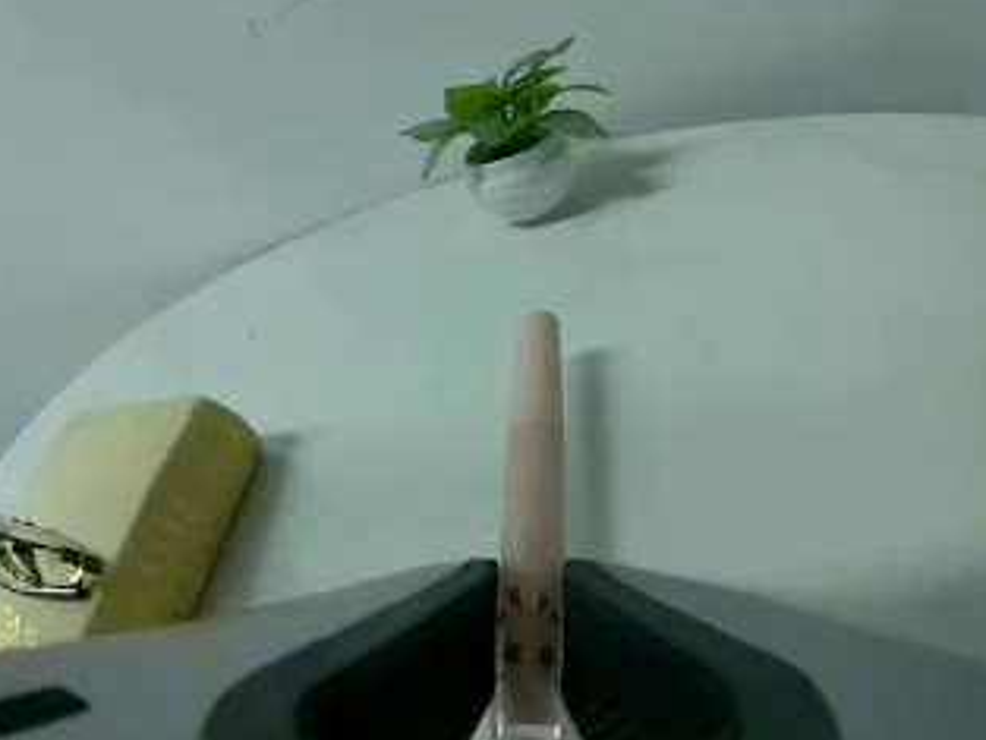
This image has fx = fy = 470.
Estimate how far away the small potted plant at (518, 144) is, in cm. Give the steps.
Real size ≈ 7.3 cm
Edges: (490, 79), (547, 209)
Size in the image = √((547 - 490)² + (209 - 79)²) = 142 px
Depth = focal length × real size / size in the image = 470 × 7.3 / 142 = 24.2 cm
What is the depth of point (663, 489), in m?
0.136
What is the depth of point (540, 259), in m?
0.240
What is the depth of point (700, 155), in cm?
25.5
